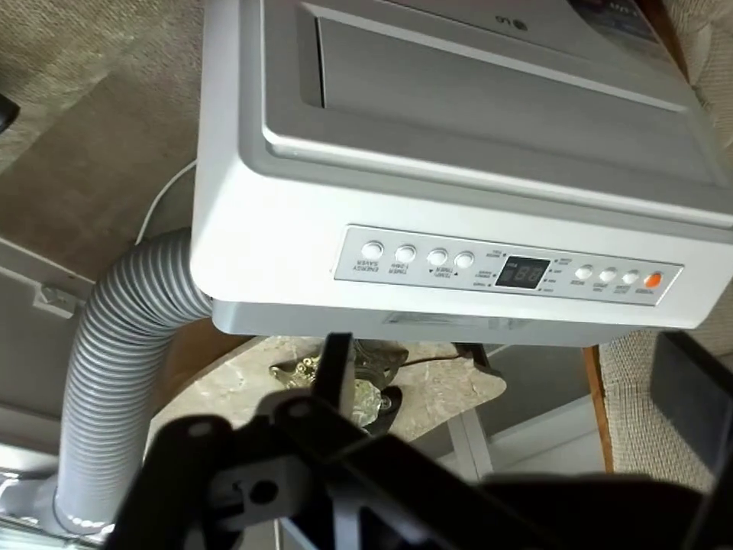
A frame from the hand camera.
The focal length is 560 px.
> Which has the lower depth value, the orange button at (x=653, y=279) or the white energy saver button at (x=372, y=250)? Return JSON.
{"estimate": "white energy saver button"}
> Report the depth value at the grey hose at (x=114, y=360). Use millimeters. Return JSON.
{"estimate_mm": 809}
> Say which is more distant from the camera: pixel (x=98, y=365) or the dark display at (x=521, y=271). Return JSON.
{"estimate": "pixel (x=98, y=365)"}
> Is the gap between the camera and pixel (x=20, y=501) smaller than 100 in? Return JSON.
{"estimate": true}
